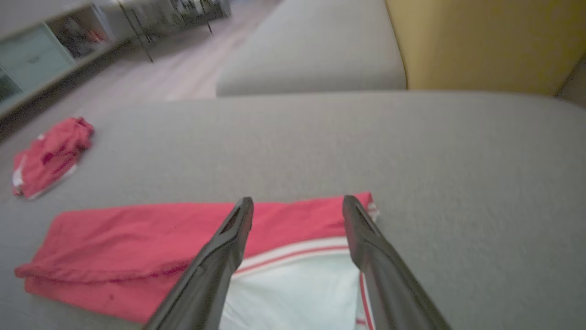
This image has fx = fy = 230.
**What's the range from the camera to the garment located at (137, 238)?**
28.0 cm or so.

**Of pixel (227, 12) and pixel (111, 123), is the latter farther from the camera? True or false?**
False.

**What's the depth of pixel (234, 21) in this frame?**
Somewhere near 240.6 cm.

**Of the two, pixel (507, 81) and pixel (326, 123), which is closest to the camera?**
Pixel (326, 123).

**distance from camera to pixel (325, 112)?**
Roughly 40.4 cm from the viewpoint.

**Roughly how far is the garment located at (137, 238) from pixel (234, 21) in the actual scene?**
Straight line: 271.4 cm.

